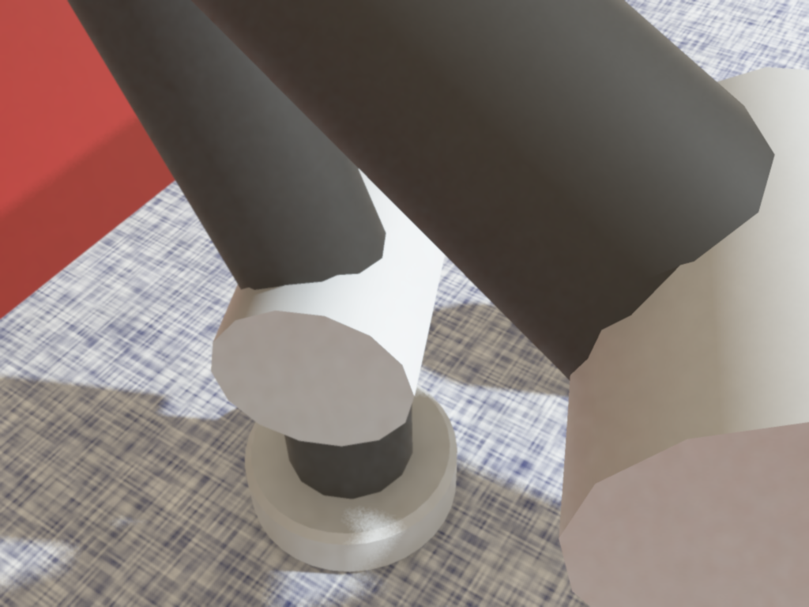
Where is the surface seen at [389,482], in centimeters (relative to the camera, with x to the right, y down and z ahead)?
(-0.7, 9.1, 47.8)

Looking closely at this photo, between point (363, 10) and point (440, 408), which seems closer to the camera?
point (363, 10)

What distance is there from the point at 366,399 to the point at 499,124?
0.739ft

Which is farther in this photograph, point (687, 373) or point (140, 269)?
point (140, 269)

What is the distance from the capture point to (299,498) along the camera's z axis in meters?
0.475

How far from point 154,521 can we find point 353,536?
0.120 meters

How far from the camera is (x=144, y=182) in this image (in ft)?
5.501

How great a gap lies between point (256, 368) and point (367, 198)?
0.274 feet

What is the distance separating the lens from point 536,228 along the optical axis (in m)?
0.178

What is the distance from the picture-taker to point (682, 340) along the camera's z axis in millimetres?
156

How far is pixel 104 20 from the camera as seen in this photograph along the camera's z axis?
0.970 feet

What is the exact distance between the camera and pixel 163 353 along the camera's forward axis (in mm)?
590

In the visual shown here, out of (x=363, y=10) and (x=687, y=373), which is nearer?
(x=687, y=373)

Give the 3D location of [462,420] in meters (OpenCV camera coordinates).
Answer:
(0.034, 0.069, 0.550)

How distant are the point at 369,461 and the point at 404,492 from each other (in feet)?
0.109

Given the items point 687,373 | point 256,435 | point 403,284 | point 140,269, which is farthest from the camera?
point 140,269

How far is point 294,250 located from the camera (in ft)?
1.169

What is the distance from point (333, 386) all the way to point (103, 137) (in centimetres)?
153.0

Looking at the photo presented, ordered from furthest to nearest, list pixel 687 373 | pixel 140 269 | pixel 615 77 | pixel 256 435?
pixel 140 269 > pixel 256 435 > pixel 615 77 > pixel 687 373

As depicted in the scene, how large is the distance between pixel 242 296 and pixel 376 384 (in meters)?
0.065

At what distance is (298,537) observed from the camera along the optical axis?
0.466 m

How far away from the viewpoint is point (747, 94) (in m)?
0.194

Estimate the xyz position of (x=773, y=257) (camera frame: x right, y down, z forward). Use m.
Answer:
(0.063, -0.008, 0.160)
